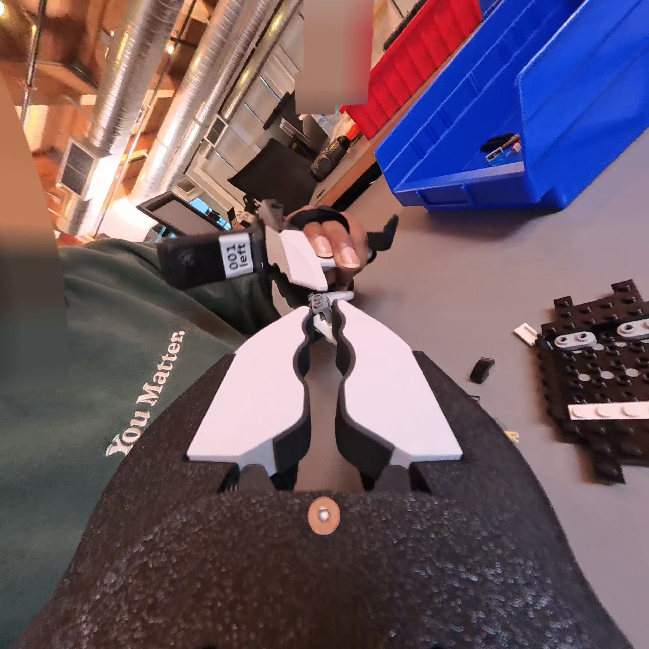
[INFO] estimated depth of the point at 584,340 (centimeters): 13.7
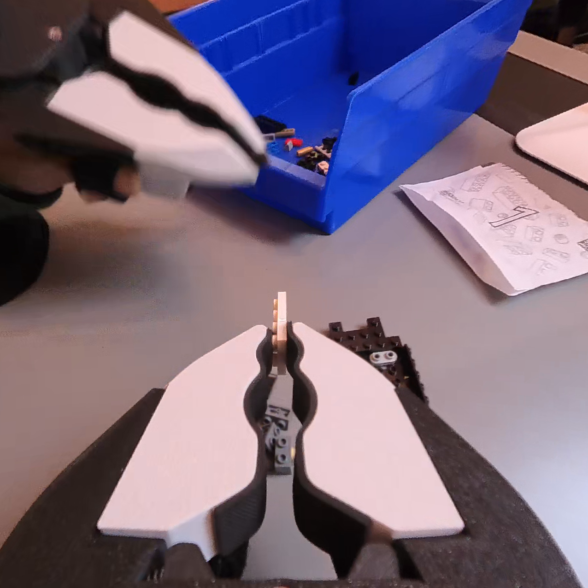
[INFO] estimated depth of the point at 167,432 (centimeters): 7.8
